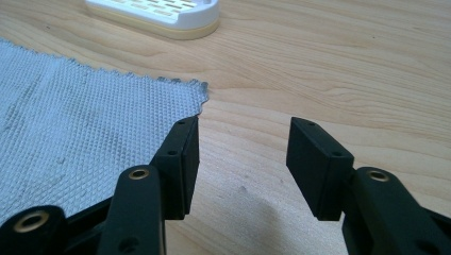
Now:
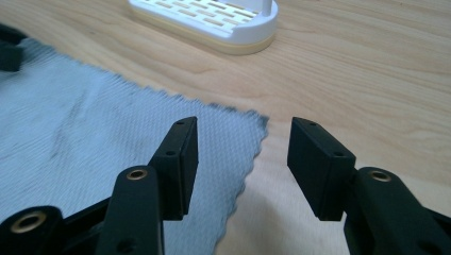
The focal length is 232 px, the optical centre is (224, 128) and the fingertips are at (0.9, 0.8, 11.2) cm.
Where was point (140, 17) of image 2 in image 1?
[96, 12]
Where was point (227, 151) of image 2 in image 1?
[171, 115]
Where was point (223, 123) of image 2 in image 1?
[169, 93]
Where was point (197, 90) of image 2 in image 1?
[147, 69]
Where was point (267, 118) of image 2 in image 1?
[206, 85]
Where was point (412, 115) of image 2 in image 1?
[331, 77]
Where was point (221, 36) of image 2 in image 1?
[168, 23]
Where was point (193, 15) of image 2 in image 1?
[144, 8]
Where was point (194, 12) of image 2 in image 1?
[145, 5]
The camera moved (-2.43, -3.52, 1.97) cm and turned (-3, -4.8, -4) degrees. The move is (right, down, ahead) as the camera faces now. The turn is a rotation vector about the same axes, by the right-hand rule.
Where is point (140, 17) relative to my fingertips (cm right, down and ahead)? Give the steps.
Same point in image 1: (96, 12)
Lens distortion: small
Without the rotation = (96, 12) rotated by (3, 4.8, 4) degrees = (126, -6)
Parallax in y = -6 - 17 = -23 px
Pixels from centre = -6 - 128 = -134 px
Depth = (focal length * move down - pixels from centre * move ahead) / parallax = (232 * (-3.52) - (-134) * 1.97) / (-23) = (-816.64 - (-263.98)) / (-23) = -552.66 / (-23) = 24.0 cm
Right of the camera = (x - centre x) * depth / focal length = (140 - 224) * 24.0 / 232 = -8.7 cm
Down from the camera = (y - centre y) * depth / focal length = (17 - 128) * 24.0 / 232 = -11.5 cm
Offset = (right, down, depth) - fingertips = (-8.7, -11.5, 24.0) - (0.9, 0.8, 11.2) = (-9.6, -12.3, 12.8) cm
Would the fingertips close on that exact spot? no
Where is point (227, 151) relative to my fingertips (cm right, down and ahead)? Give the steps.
Same point in image 1: (171, 115)
Lens distortion: small
Without the rotation = (171, 115) rotated by (3, 4.8, 4) degrees = (192, 100)
Parallax in y = 100 - 151 = -51 px
Pixels from centre = 100 - 128 = -28 px
Depth = (focal length * move down - pixels from centre * move ahead) / parallax = (232 * (-3.52) - (-28) * 1.97) / (-51) = (-816.64 - (-55.16)) / (-51) = -761.48 / (-51) = 14.9 cm
Right of the camera = (x - centre x) * depth / focal length = (227 - 224) * 14.9 / 232 = 0.2 cm
Down from the camera = (y - centre y) * depth / focal length = (151 - 128) * 14.9 / 232 = 1.5 cm
Offset = (right, down, depth) - fingertips = (0.2, 1.5, 14.9) - (0.9, 0.8, 11.2) = (-0.7, 0.7, 3.7) cm
Would the fingertips close on that exact spot? no
